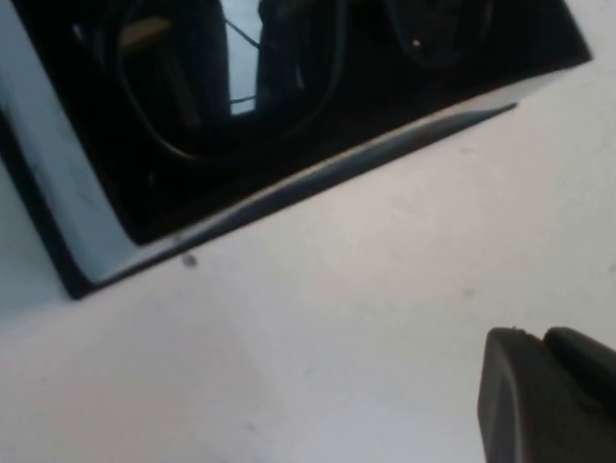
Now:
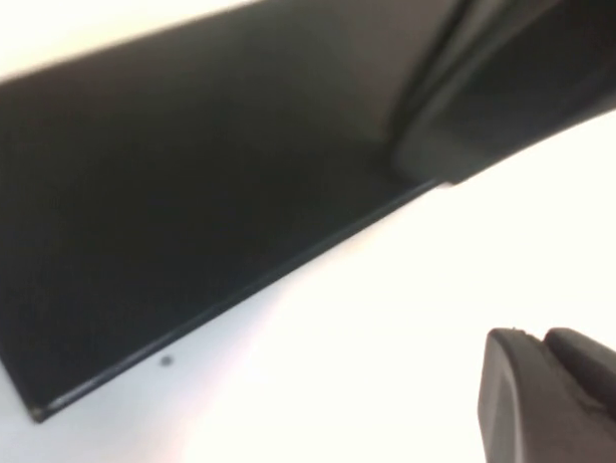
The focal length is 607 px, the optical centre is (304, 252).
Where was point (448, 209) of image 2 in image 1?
[484, 182]
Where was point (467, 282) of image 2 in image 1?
[489, 261]
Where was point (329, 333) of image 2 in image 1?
[347, 273]
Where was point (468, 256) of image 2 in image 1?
[494, 235]
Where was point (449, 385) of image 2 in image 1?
[455, 361]
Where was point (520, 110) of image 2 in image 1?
out of view
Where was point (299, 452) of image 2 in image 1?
[293, 390]
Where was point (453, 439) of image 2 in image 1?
[450, 419]
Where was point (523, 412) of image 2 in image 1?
on the gripper
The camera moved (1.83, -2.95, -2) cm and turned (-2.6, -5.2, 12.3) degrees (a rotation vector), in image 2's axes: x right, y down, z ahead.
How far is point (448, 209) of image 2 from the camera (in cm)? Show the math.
In image 1: (484, 182)
Lens distortion: small
Corrected for the turn = (484, 182) rotated by (2.6, 5.2, -12.3) degrees = (524, 107)
Shift in y = 107 - 209 = -102 px
Pixels from centre = 107 - 252 = -145 px
Depth = (focal length * move down - pixels from centre * move ahead) / shift = (607 * (-2.95) - (-145) * (-2)) / (-102) = (-1790.65 - 290) / (-102) = -2080.65 / (-102) = 20.4 cm
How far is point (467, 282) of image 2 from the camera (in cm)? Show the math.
In image 1: (489, 261)
Lens distortion: small
Corrected for the turn = (489, 261) rotated by (2.6, 5.2, -12.3) degrees = (546, 186)
Shift in y = 186 - 282 = -96 px
Pixels from centre = 186 - 252 = -66 px
Depth = (focal length * move down - pixels from centre * move ahead) / shift = (607 * (-2.95) - (-66) * (-2)) / (-96) = (-1790.65 - 132) / (-96) = -1922.65 / (-96) = 20.0 cm
